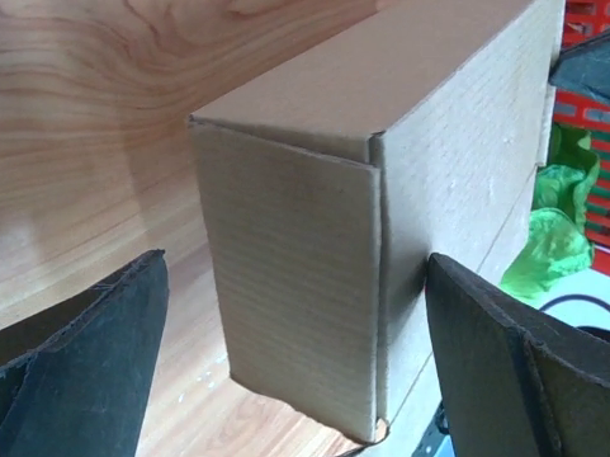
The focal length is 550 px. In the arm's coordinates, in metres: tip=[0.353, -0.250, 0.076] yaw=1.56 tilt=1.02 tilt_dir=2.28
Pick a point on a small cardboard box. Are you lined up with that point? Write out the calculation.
Small cardboard box: pixel (370, 151)
Going straight down, the gripper lands at: (295, 262)
Error right in the image ≈ -0.014 m (as if seen from straight overhead; perspective puts the point's pixel right of the landing spot)
Error up in the image ≈ 0.038 m
Image right, in the arm's axes = (cos(yaw), sin(yaw)) = (cos(1.56), sin(1.56)) = (0.011, 1.000)
Image up, in the arm's axes = (-sin(yaw), cos(yaw)) = (-1.000, 0.011)
Move = error right × image right + error up × image up = -0.014 × (0.011, 1.000) + 0.038 × (-1.000, 0.011) = (-0.038, -0.014) m
Target = tip + move = (0.353, -0.250) + (-0.038, -0.014) = (0.315, -0.264) m
Length of the move = √((-0.038)² + (-0.014)²) = 0.040 m
Lined up (within 0.02 m)? 0.040 ≥ 0.02, so no
